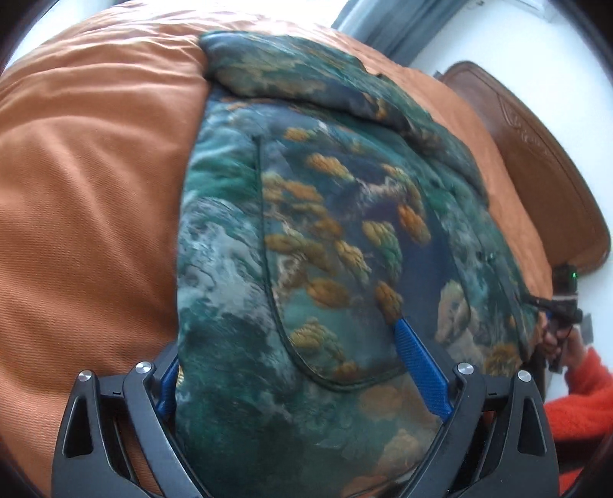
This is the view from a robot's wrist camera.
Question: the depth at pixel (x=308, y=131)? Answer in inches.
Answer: 5.7 in

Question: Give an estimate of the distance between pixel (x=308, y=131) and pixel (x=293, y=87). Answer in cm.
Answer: 7.8 cm

